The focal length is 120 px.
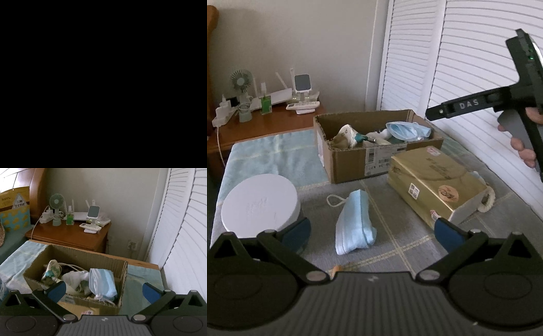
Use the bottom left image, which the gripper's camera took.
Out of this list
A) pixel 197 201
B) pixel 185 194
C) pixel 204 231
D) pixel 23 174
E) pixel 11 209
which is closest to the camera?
pixel 204 231

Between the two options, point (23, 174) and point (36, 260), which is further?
point (23, 174)

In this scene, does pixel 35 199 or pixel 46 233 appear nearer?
pixel 46 233

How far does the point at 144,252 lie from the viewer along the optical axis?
0.96 m

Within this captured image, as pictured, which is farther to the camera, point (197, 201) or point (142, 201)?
point (142, 201)

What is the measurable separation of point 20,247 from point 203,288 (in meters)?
0.62

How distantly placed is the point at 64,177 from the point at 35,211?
0.35 m

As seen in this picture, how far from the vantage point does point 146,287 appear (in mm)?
122

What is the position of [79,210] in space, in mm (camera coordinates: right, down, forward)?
(-191, -338, 909)

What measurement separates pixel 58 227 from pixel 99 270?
1.870ft

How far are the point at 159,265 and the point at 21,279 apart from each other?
20.15 inches

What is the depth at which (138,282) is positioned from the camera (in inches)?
13.03

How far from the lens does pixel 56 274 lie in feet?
0.85

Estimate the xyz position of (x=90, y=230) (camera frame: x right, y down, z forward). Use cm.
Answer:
(-7.5, -12.6, 69.9)

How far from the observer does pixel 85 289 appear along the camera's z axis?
27.7 centimetres

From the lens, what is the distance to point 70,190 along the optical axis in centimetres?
83.3

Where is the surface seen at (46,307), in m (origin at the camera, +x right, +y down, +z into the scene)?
(-0.035, 0.034, 0.062)

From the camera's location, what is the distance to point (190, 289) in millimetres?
212

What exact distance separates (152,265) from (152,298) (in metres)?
0.33

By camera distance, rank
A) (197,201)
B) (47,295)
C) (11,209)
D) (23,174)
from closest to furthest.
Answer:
(47,295), (197,201), (11,209), (23,174)

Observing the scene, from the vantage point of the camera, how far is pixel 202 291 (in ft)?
0.55

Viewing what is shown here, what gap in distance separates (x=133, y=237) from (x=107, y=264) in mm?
683

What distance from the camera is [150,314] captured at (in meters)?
0.06
